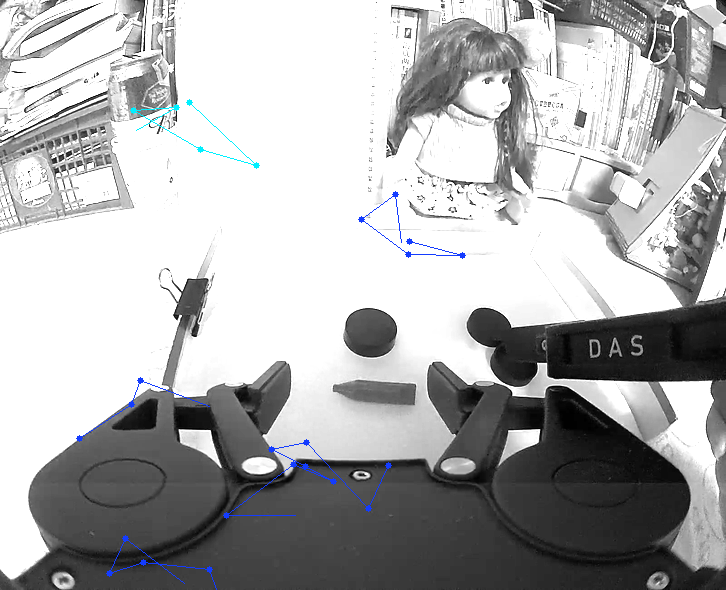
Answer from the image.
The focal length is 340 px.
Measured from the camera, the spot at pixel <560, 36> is 37 centimeters away.
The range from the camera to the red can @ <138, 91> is 22 centimeters.
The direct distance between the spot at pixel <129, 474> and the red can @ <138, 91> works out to 31 centimeters.
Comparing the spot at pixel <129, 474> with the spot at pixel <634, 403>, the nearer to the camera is the spot at pixel <129, 474>.
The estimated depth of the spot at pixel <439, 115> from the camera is 32 centimeters.
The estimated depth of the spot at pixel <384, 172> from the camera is 34 centimeters.
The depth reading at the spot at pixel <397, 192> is 34 centimeters.
